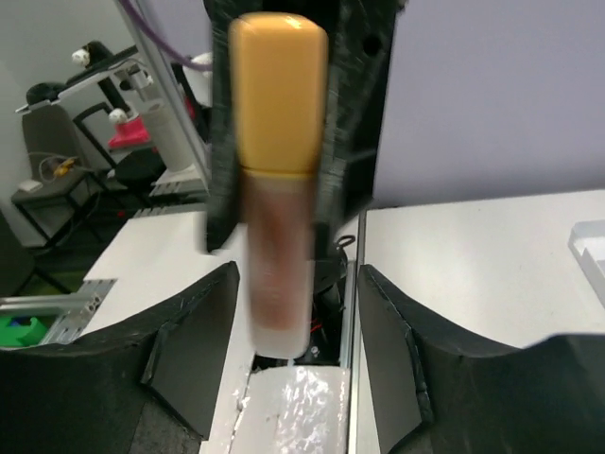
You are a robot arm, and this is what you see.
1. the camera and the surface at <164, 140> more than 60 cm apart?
Yes
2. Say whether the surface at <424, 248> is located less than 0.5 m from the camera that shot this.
No
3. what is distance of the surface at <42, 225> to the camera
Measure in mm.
2446
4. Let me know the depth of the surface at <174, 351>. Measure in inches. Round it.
3
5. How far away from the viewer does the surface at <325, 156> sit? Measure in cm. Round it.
11
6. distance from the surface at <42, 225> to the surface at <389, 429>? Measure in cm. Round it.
297
